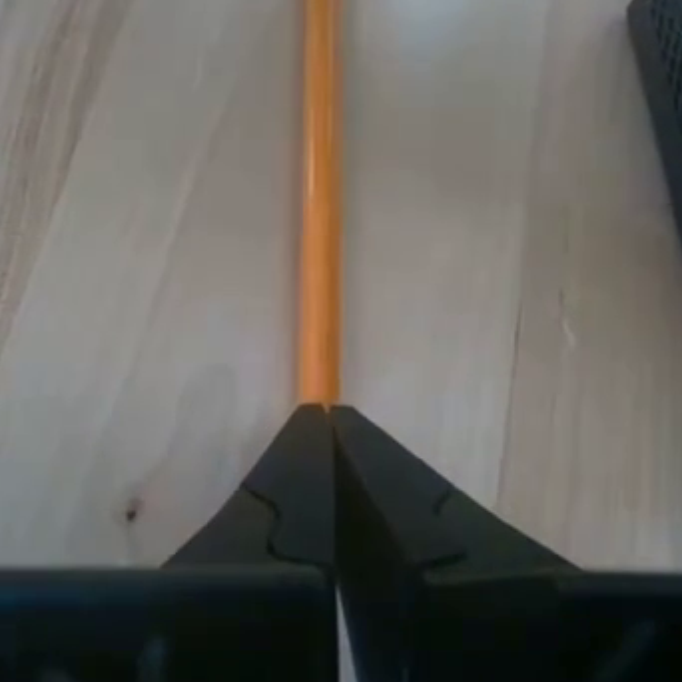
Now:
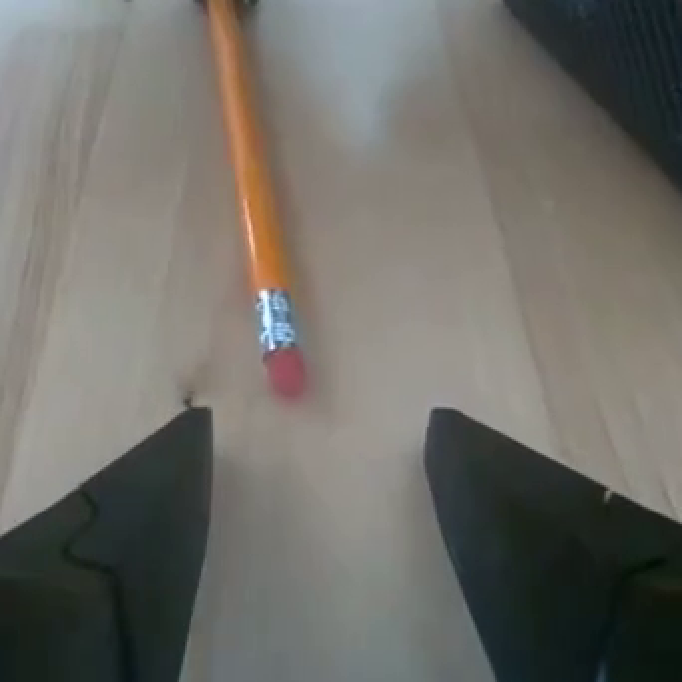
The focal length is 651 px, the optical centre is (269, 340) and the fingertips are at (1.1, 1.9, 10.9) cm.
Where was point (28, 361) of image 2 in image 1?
out of view
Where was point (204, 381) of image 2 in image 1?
[151, 490]
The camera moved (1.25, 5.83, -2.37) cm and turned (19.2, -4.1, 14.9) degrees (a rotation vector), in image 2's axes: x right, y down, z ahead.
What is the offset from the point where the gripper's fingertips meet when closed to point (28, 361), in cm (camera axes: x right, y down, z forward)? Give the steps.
Same point in image 1: out of view, so can't triangulate
Estimated depth ≈ 12.8 cm
Right of the camera = (x - centre x) × depth / focal length = (28 - 269) × 12.8 / 651 = -4.7 cm
Down from the camera = (y - centre y) × depth / focal length = (361 - 340) × 12.8 / 651 = 0.4 cm
Offset = (right, down, depth) - fingertips = (-4.7, 0.4, 12.8) - (1.1, 1.9, 10.9) = (-5.8, -1.5, 1.9) cm
Between the fingers? no
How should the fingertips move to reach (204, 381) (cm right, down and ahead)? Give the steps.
Same point in image 1: (151, 490)
Lens distortion: small
Corrected for the turn = (151, 490) rotated by (-19.2, 4.1, -14.9) degrees = (264, 769)
Shift in y = 769 - 381 = 388 px
Pixels from centre = 769 - 340 = 429 px
Depth = (focal length × move down - pixels from centre × move ahead) / shift = (651 × 5.83 - 429 × (-2.37)) / 388 = (3795.33 - (-1016.73)) / 388 = 4812.06 / 388 = 12.4 cm
Right of the camera = (x - centre x) × depth / focal length = (204 - 269) × 12.4 / 651 = -1.2 cm
Down from the camera = (y - centre y) × depth / focal length = (381 - 340) × 12.4 / 651 = 0.8 cm
Offset = (right, down, depth) - fingertips = (-1.2, 0.8, 12.4) - (1.1, 1.9, 10.9) = (-2.3, -1.1, 1.5) cm
Between the fingers? no
